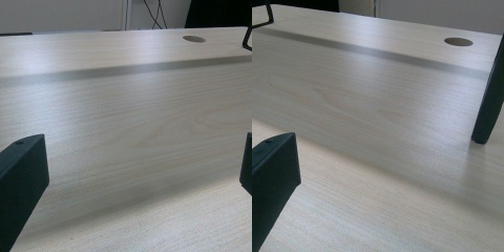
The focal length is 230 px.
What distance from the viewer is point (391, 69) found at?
0.376 metres

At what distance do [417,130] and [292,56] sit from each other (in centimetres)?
29.4

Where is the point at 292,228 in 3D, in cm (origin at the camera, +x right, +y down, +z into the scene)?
(-6.1, 7.3, 16.3)

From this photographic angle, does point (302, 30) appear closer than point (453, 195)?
No

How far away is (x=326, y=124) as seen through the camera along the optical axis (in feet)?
0.840

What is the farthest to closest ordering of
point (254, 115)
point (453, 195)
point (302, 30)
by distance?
point (302, 30) > point (254, 115) > point (453, 195)

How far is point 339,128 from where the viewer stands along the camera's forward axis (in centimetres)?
25.1

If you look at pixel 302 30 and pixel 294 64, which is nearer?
pixel 294 64

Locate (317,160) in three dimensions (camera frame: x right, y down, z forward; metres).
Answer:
(-0.057, 0.032, 0.215)

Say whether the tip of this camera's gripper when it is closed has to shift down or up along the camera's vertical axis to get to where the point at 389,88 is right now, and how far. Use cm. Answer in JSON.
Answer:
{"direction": "up", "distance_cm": 5.9}

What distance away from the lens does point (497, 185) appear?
193mm

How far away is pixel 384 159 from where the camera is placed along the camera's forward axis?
21.7cm

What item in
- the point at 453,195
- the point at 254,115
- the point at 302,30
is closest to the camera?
the point at 453,195

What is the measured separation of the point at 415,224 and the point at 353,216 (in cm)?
4.6

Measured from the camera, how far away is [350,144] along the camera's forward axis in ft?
0.760

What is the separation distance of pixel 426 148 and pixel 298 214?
0.130m

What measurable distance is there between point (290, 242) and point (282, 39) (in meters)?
0.458

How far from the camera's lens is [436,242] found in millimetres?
157

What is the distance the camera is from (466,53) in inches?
17.48

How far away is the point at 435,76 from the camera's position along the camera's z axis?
1.179ft

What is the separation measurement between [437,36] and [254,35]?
1.378 ft

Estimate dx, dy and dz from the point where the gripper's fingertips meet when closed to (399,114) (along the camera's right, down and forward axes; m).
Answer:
(0.016, -0.020, 0.160)

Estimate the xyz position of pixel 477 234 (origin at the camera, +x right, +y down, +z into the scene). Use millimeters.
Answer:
(71, 77, 160)

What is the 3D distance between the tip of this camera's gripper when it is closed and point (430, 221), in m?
0.090

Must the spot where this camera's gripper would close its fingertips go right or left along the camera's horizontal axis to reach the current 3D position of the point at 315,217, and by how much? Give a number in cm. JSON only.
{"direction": "left", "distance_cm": 5.6}

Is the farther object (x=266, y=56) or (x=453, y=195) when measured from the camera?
(x=266, y=56)

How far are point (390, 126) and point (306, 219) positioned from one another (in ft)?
0.423
